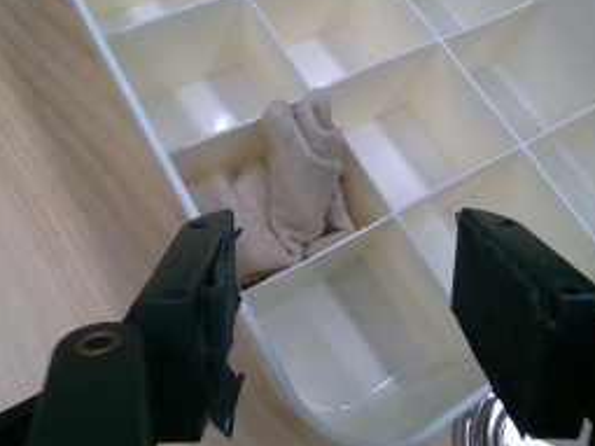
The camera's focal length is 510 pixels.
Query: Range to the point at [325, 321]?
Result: I'd estimate 21.2 centimetres.
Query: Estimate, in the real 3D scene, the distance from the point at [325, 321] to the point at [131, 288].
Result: Straight line: 8.1 centimetres.
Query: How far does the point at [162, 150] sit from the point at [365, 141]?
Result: Just about 12.3 centimetres.
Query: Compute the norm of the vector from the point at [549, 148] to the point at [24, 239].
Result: 23.3 centimetres
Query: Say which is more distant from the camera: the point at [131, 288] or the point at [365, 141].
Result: I think the point at [365, 141].
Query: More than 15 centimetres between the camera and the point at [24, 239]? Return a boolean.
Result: True
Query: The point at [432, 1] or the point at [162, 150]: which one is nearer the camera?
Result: Should be the point at [162, 150].
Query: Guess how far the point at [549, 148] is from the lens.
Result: Looks like 22.9 centimetres.
